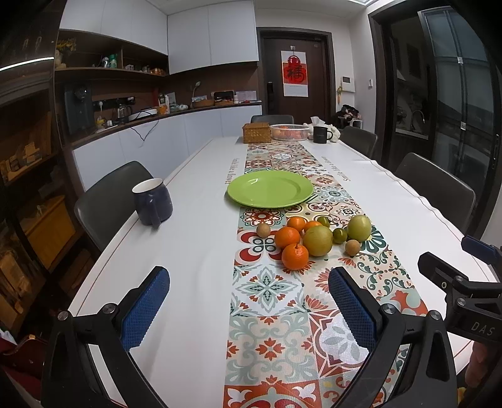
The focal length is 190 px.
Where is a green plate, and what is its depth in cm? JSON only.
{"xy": [269, 189], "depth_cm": 51.0}
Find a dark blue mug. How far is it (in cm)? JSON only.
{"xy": [152, 200], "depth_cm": 36.5}
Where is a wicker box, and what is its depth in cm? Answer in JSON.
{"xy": [257, 132], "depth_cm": 102.9}
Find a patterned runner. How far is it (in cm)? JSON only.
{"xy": [293, 351], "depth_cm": 17.2}
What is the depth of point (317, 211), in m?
0.41
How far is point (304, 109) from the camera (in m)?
2.27
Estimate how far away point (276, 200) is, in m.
0.46
